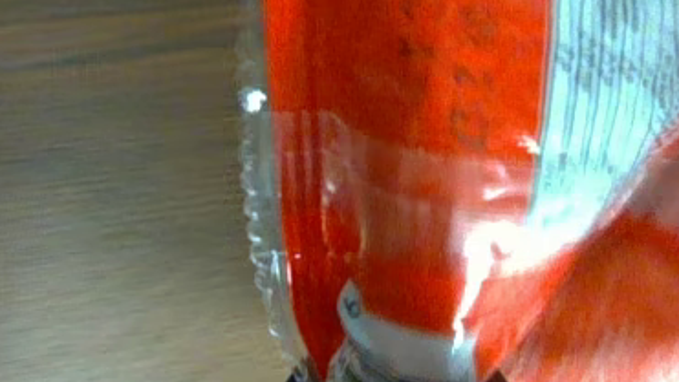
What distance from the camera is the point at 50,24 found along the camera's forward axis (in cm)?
9.8

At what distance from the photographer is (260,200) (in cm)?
11.1

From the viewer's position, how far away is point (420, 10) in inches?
3.58

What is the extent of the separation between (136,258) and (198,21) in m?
0.047

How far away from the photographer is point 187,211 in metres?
0.113

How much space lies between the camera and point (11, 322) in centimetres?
12.0

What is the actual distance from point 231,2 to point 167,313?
0.203 ft

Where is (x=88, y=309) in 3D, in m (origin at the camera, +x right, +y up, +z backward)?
(-0.048, -0.023, -0.120)

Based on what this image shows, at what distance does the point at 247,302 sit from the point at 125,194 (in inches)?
1.24

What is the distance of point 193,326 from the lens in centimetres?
12.4

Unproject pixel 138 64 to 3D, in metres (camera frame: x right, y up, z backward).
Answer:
(-0.033, 0.021, -0.102)

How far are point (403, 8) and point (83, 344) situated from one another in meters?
0.090

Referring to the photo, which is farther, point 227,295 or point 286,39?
point 227,295

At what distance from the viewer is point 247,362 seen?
0.421 ft

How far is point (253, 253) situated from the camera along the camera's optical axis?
0.117 metres

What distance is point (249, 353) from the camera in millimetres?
127

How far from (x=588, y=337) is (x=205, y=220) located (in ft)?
0.268

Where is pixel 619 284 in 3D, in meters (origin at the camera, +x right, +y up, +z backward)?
(0.059, -0.020, -0.120)

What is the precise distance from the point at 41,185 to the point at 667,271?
122 millimetres
